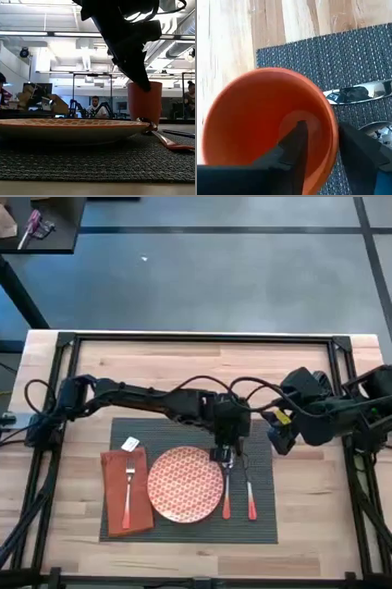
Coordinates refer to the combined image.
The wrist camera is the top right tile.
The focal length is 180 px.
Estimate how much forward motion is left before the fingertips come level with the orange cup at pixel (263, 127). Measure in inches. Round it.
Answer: Roughly 1 in.
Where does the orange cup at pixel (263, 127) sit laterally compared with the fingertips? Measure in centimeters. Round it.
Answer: That's 5 cm to the left.
